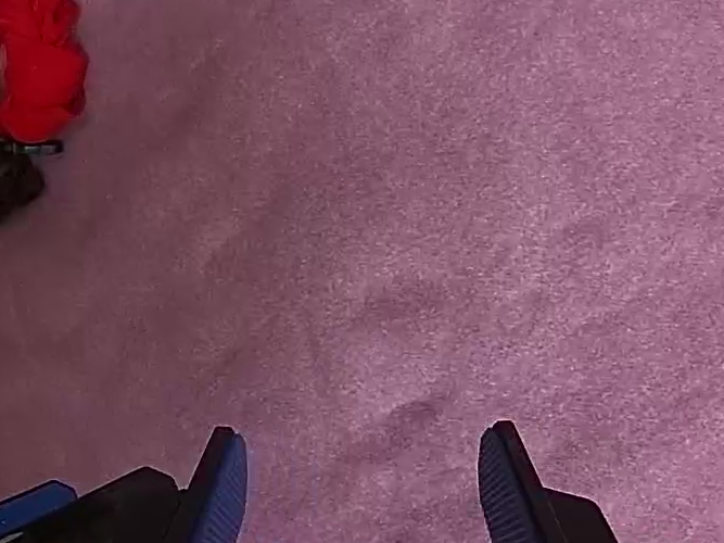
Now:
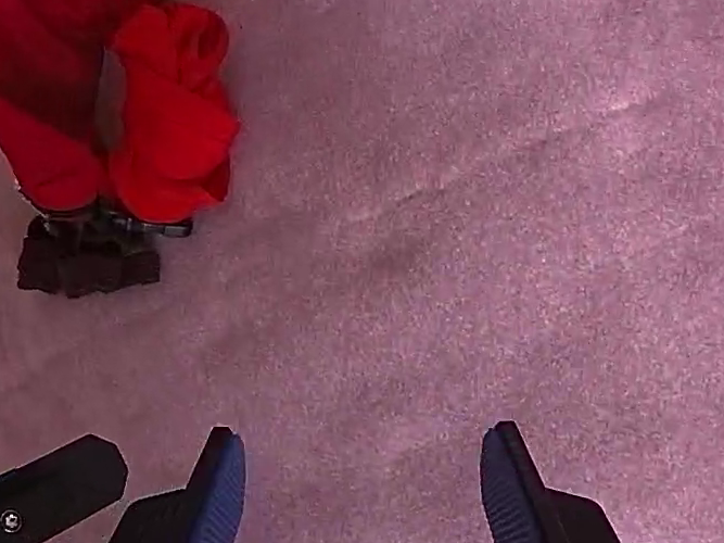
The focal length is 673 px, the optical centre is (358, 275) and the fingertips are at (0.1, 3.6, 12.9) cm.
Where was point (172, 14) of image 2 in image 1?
out of view
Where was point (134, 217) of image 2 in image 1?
[17, 142]
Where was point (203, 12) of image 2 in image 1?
out of view
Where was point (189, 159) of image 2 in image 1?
[52, 89]
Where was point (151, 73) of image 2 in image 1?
[18, 37]
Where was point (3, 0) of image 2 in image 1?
out of view
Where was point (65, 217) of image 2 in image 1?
out of view
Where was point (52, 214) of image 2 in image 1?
out of view
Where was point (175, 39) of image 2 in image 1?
[34, 12]
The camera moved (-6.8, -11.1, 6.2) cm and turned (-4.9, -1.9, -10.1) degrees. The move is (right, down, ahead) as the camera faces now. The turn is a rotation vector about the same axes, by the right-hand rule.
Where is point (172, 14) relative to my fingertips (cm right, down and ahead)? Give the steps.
Match in image 1: out of view, so can't triangulate
Depth by eye ≈ 27.1 cm
Right of the camera ≈ -8.2 cm
Down from the camera ≈ -11.4 cm
Offset = (right, down, depth) − fingertips = (-8.2, -11.4, 27.1) − (0.1, 3.6, 12.9) = (-8.3, -15.0, 14.2) cm
Between the fingers? no
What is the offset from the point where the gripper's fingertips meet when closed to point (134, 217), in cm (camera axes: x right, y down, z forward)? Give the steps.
Match in image 1: (17, 142)
Lens distortion: too large to triangulate
Depth by eye ≈ 28.8 cm
Right of the camera ≈ -10.0 cm
Down from the camera ≈ -2.6 cm
Offset = (right, down, depth) − fingertips = (-10.0, -2.6, 28.8) − (0.1, 3.6, 12.9) = (-10.1, -6.2, 15.9) cm
Between the fingers? no
